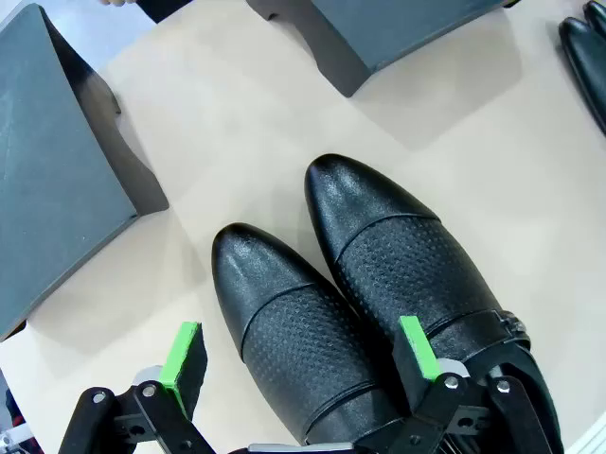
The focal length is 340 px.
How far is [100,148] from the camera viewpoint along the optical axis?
20.3 cm

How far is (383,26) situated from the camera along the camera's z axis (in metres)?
0.202

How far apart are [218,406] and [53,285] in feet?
0.525

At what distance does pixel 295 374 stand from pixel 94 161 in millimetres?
190

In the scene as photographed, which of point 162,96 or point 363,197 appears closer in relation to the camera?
point 363,197

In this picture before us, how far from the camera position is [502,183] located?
0.810 feet

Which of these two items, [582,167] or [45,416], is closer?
[582,167]

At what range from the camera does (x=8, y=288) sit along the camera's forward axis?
20.1 centimetres

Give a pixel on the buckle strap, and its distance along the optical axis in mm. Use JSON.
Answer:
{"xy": [511, 326], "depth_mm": 158}

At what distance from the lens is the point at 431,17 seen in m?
0.201

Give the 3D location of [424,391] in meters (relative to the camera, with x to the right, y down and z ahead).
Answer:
(0.039, 0.051, 0.098)

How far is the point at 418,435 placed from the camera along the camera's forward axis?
0.242 ft

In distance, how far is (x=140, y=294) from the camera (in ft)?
0.873

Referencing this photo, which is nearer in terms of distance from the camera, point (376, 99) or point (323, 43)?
point (323, 43)

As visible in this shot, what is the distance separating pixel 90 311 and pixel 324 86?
290mm

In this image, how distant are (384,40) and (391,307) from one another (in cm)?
17.3

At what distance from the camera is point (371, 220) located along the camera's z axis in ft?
0.686

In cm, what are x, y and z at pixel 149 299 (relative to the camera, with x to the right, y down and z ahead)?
(-12.8, 5.6, 26.5)
